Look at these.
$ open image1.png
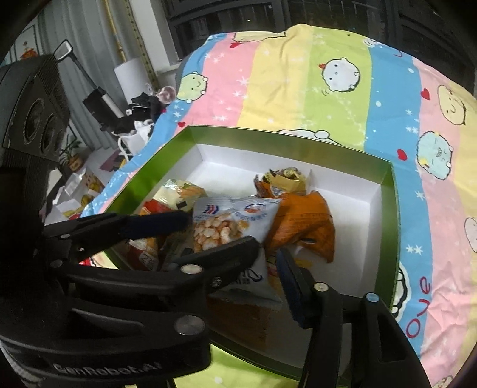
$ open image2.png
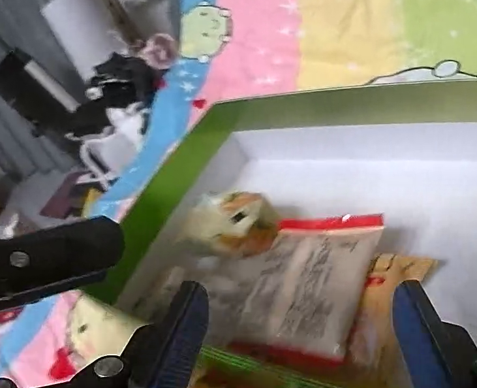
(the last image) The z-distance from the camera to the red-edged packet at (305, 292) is 8.0 inches.
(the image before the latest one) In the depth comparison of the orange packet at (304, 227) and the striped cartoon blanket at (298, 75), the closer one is the orange packet.
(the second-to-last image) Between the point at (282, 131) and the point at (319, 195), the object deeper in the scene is the point at (282, 131).
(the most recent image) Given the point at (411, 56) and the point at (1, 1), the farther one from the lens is the point at (1, 1).
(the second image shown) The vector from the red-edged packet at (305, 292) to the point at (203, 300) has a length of 4.0 inches.
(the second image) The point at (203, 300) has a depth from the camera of 4.5 inches.
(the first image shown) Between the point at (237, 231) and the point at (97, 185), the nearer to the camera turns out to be the point at (237, 231).
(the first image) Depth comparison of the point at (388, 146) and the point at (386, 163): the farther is the point at (388, 146).
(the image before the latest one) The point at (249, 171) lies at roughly 10.2 inches from the camera.
